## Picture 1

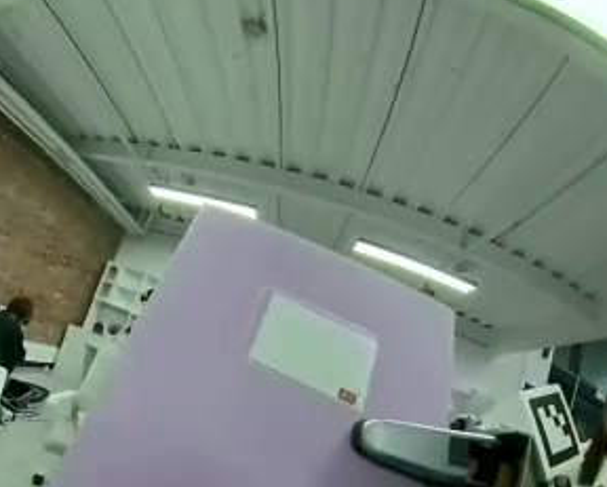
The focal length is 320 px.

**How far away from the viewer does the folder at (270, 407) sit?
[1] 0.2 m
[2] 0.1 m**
[1] 0.2 m

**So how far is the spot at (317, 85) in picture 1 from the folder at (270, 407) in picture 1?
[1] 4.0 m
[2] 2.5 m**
[2] 2.5 m

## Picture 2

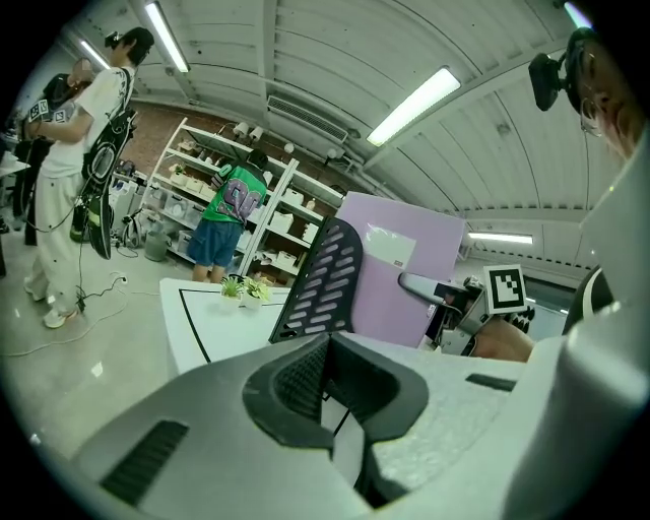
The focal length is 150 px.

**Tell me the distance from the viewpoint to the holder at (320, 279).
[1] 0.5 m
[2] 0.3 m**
[2] 0.3 m

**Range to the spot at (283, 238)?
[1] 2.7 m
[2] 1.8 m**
[1] 2.7 m

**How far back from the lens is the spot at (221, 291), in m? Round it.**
0.3 m

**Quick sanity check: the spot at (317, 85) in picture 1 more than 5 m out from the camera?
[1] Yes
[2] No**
[2] No

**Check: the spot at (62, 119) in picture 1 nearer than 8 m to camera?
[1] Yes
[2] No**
[1] Yes

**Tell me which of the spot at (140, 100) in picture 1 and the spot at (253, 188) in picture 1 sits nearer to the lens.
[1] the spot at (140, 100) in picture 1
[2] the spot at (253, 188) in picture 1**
[1] the spot at (140, 100) in picture 1

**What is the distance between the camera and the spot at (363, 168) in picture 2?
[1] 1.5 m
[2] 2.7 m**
[2] 2.7 m

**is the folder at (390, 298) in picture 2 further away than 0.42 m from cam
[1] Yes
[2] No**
[2] No

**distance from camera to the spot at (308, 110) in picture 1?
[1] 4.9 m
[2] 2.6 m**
[2] 2.6 m

